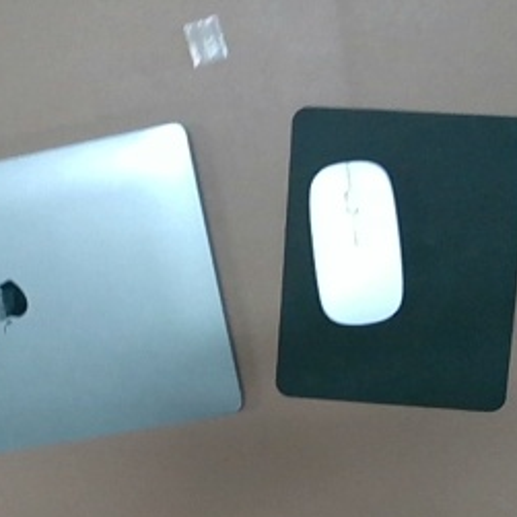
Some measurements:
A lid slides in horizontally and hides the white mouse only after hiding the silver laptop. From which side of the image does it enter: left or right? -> left
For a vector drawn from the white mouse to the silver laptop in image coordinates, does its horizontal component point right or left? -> left
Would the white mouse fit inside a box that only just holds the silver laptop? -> yes
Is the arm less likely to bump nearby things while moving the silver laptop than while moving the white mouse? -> no
